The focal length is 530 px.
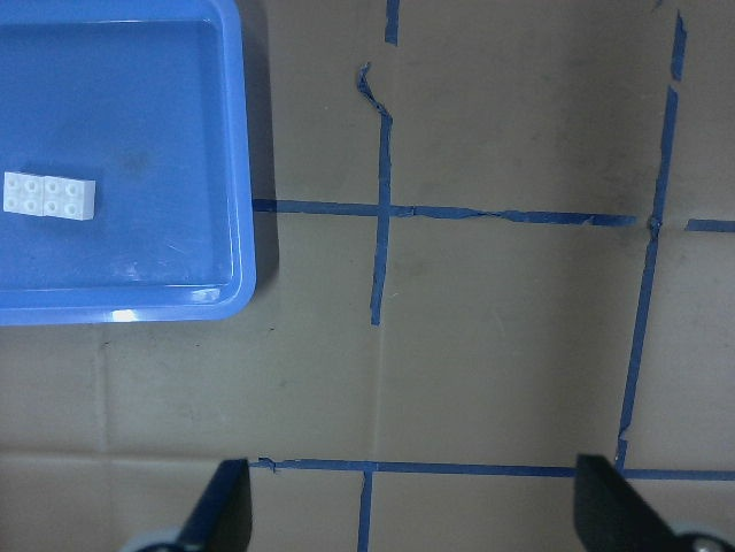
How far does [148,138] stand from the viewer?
0.439 m

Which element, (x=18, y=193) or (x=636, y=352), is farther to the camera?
(x=636, y=352)

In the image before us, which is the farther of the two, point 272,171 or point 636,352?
point 636,352

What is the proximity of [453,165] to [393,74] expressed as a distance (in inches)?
3.46

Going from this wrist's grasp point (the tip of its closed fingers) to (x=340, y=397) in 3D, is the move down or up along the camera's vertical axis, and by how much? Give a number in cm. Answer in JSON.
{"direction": "down", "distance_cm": 5.3}

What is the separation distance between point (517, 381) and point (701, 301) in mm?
177

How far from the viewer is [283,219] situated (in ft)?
1.488

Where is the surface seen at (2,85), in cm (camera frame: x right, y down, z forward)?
(-29.7, -15.4, 42.9)

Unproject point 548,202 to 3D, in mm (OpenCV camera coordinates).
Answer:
(152, -62, 455)

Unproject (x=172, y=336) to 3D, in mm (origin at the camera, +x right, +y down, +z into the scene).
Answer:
(-174, 53, 473)

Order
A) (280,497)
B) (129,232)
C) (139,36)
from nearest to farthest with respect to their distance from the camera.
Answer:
(139,36) < (129,232) < (280,497)

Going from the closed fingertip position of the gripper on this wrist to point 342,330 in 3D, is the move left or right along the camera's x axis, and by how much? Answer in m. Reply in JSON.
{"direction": "left", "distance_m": 0.036}

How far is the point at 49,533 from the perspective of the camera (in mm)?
509

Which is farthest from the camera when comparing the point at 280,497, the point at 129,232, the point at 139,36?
the point at 280,497

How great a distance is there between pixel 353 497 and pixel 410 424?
0.091 metres

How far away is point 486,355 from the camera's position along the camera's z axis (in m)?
0.481

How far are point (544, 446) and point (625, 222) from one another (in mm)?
216

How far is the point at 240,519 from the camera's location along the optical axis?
0.443 ft

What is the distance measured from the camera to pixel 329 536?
0.514m

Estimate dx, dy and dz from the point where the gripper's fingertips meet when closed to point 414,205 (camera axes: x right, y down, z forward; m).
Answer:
(0.026, -0.118, 0.293)

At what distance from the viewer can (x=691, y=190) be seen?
1.492 ft

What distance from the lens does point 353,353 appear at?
0.478 metres

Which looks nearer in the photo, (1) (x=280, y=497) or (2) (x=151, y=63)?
(2) (x=151, y=63)

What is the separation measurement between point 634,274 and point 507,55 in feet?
0.712

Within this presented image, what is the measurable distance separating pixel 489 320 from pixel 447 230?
8.9cm

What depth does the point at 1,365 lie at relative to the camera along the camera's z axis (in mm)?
476

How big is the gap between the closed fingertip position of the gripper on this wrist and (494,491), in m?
0.391
